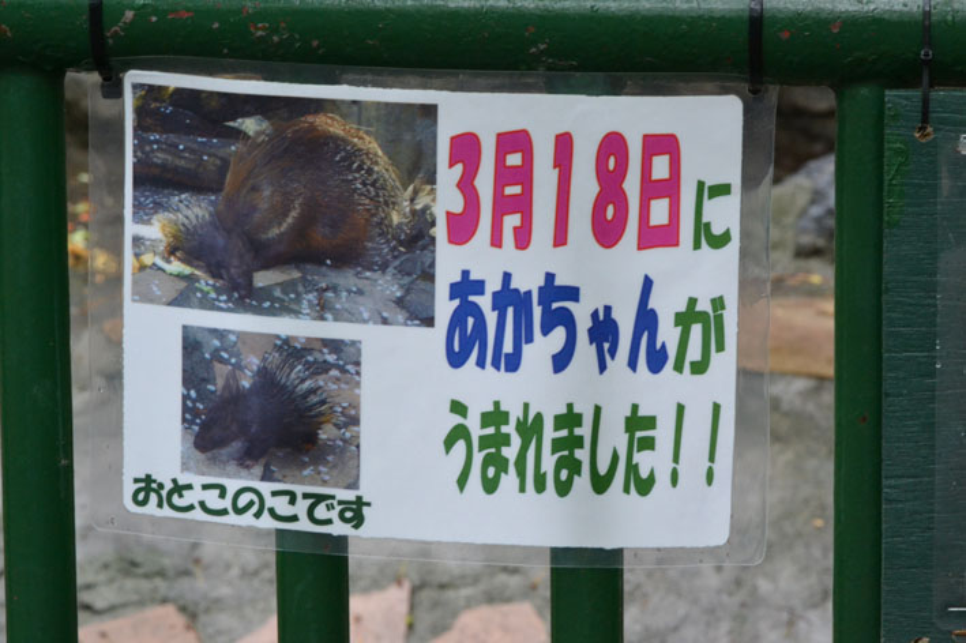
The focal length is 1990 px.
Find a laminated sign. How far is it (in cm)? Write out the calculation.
Position in the image: (433, 312)
Opposite edges: (128, 285), (733, 339)
Size in pixels = √((733 - 128)² + (339 - 285)²) = 607 px
Physical size ≈ 28.5 cm
Distance from the camera = focal length · physical size / size in pixels = 1990 · 28.5 / 607 = 93.4 cm
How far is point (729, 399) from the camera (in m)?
0.93
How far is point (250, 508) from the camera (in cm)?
95.4
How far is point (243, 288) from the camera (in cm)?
94.1
